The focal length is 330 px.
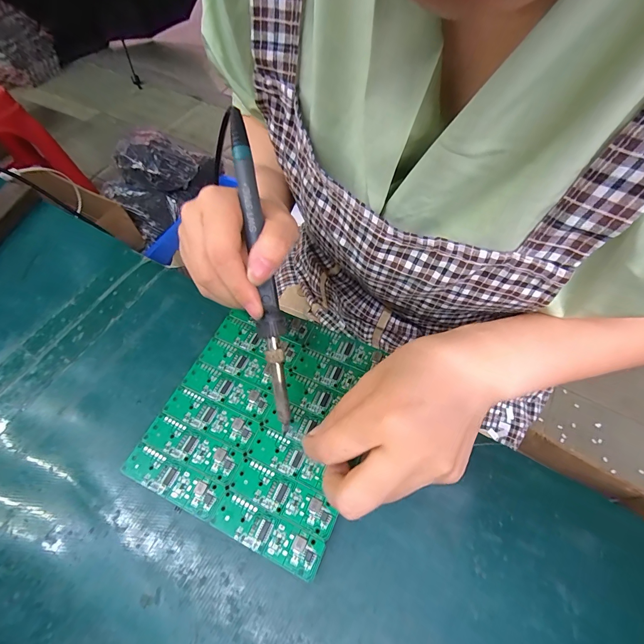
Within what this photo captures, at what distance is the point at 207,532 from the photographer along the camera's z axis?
206 mm

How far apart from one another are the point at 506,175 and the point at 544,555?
0.218 metres

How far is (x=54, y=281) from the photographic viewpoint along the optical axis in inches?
11.74

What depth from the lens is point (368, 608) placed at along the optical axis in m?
0.186

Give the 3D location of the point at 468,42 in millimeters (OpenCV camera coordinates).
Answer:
(69, -132, 156)

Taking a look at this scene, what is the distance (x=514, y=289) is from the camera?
197mm

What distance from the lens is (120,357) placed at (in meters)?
0.264

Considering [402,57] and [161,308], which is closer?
[402,57]

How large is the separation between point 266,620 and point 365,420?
0.434 feet

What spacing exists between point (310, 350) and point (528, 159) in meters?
0.175

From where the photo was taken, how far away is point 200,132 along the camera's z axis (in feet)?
5.395

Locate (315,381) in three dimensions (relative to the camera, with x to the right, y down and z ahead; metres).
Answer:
(-0.005, 0.044, 0.242)

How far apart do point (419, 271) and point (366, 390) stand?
81mm

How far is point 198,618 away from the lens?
18.5 cm

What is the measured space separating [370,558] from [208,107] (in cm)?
211.7

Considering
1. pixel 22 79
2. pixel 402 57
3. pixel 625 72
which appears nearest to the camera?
pixel 625 72

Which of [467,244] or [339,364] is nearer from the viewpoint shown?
[467,244]

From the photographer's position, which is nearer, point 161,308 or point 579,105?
point 579,105

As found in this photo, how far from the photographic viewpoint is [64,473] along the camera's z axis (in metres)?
0.221

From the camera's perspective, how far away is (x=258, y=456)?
0.217m

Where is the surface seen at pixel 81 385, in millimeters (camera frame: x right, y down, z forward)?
(-182, 49, 251)

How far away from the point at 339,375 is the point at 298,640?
0.496 feet

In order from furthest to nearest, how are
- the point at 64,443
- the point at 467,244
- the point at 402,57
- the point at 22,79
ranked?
the point at 22,79 → the point at 64,443 → the point at 467,244 → the point at 402,57
